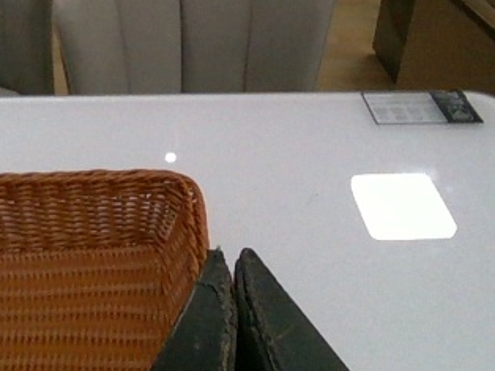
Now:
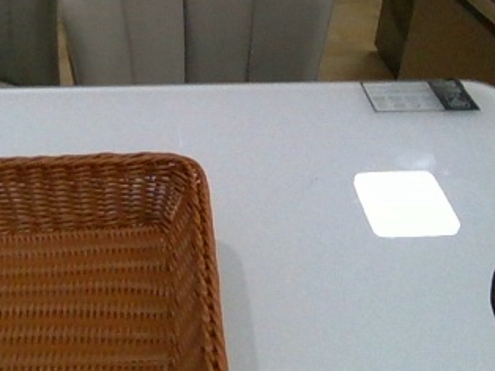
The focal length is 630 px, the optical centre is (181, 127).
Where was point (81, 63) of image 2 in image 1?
[75, 67]
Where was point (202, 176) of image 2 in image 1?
[198, 195]
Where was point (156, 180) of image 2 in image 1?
[151, 198]
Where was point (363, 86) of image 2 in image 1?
[364, 96]
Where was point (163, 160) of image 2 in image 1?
[158, 177]
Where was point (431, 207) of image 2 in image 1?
[433, 224]
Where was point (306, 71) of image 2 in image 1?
[305, 78]
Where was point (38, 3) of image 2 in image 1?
[32, 7]
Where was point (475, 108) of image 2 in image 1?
[478, 120]
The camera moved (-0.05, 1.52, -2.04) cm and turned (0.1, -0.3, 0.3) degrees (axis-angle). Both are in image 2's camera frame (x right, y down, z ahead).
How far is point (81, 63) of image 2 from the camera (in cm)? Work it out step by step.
Same point in image 1: (75, 67)
Lens distortion: small
With the camera's turn undone = (75, 67) rotated by (-0.1, 0.3, -0.3) degrees = (78, 69)
Parallax in y = 69 - 63 = 6 px, too small to triangulate
Depth by eye: about 101.9 cm
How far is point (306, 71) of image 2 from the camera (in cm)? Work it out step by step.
Same point in image 1: (305, 78)
Lens distortion: small
With the camera's turn undone = (305, 78) rotated by (-0.1, 0.3, -0.3) degrees = (308, 78)
Parallax in y = 78 - 71 = 7 px, too small to triangulate
Depth by eye: about 108.4 cm
